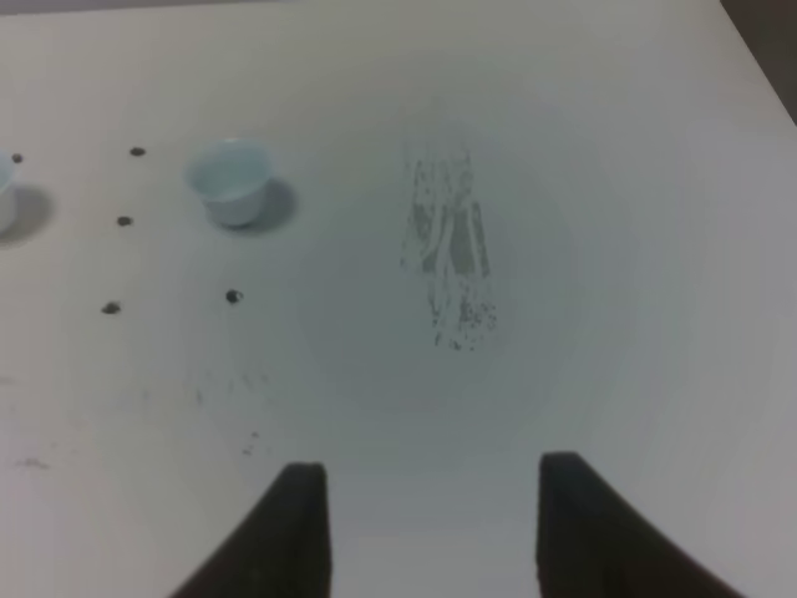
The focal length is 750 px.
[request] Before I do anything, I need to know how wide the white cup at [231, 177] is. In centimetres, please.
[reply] 5.2 cm.
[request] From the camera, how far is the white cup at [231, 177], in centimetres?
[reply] 49.0 cm.
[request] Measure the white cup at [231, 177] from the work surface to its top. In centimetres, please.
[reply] 4.2 cm.
